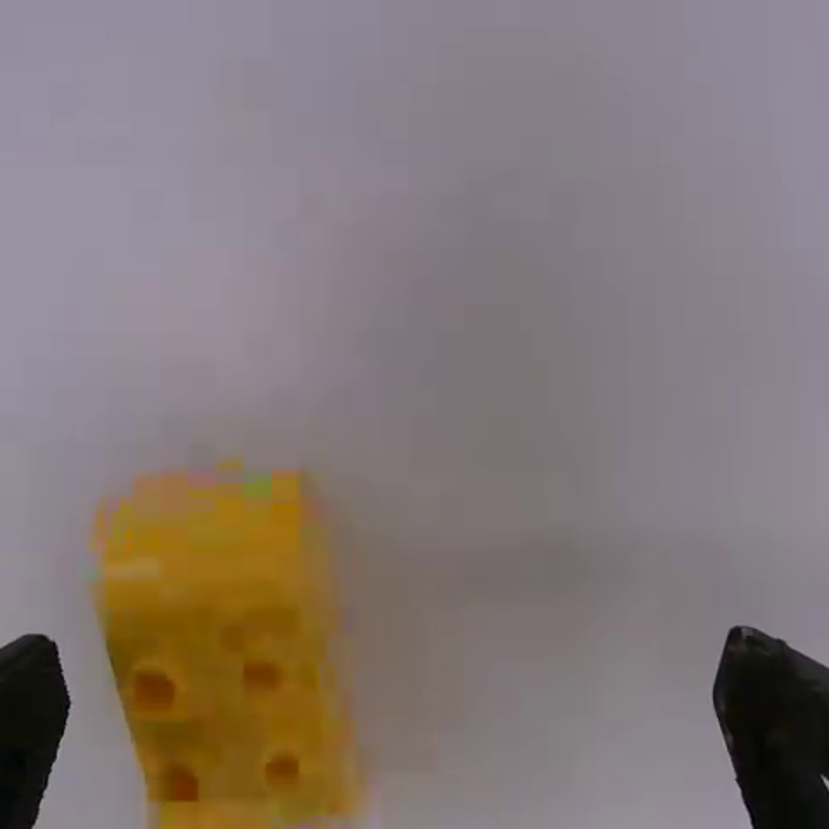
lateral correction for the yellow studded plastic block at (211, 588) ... Left
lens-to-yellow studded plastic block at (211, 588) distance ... 9.2 cm
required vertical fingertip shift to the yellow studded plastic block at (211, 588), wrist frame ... Up: 1.2 cm
